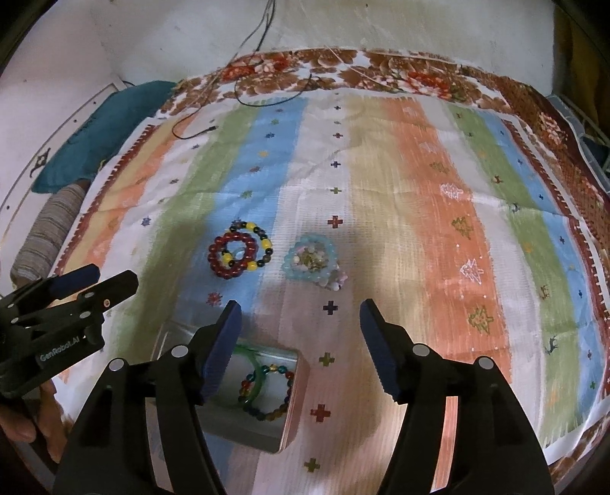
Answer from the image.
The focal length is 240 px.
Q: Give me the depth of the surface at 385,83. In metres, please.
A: About 0.544 m
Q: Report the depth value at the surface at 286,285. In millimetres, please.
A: About 269 mm
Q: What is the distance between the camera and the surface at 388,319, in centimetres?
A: About 23.1 cm
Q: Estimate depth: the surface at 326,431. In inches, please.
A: About 6.8 in
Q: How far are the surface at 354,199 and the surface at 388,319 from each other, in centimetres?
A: About 17.2 cm
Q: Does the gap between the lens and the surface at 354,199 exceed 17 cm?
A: Yep
